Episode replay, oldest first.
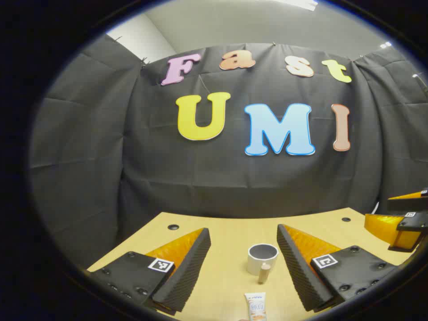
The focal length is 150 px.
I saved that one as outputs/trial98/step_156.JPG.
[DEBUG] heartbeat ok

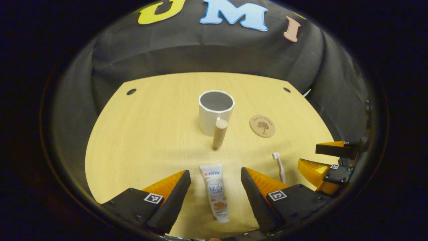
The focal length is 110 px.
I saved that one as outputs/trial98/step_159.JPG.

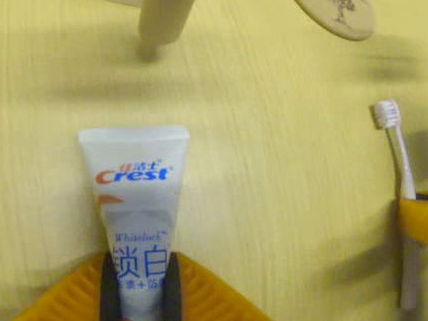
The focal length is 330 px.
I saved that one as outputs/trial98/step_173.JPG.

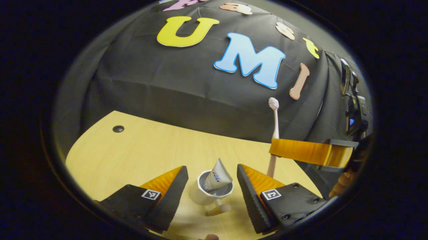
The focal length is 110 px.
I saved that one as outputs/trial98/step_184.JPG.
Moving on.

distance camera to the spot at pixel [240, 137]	67.2 cm
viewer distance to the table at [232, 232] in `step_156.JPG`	53.7 cm
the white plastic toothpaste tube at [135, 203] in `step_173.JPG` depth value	13.3 cm
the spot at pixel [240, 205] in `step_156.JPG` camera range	65.2 cm
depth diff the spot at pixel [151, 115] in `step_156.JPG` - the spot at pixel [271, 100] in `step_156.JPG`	15.7 cm
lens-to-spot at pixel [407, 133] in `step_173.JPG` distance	21.9 cm
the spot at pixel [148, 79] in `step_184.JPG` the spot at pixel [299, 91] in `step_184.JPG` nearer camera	the spot at pixel [148, 79] in `step_184.JPG`
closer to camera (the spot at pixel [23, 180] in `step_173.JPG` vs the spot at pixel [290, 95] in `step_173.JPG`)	the spot at pixel [23, 180] in `step_173.JPG`
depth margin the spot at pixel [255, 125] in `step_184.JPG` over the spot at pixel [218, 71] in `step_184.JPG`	17.1 cm
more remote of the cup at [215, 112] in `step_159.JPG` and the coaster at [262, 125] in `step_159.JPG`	the coaster
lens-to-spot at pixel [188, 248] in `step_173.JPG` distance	15.3 cm
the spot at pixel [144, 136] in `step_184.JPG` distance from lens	37.3 cm
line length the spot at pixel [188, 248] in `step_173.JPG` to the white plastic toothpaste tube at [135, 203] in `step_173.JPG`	4.0 cm
